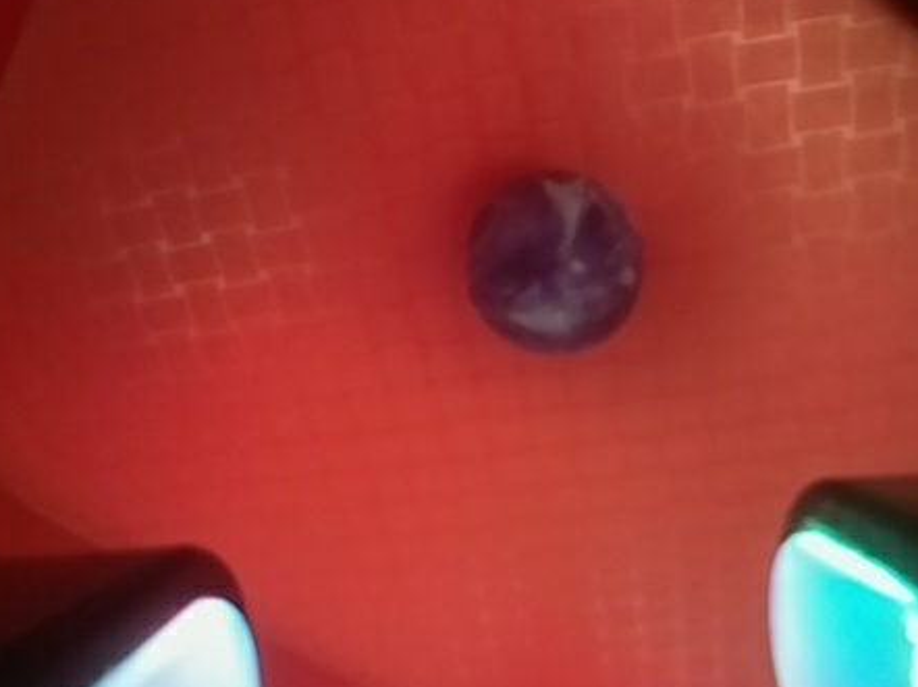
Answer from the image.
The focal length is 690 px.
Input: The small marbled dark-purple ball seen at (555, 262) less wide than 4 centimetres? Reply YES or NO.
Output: YES
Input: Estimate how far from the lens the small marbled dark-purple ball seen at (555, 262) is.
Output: Depth: 9.5 centimetres.
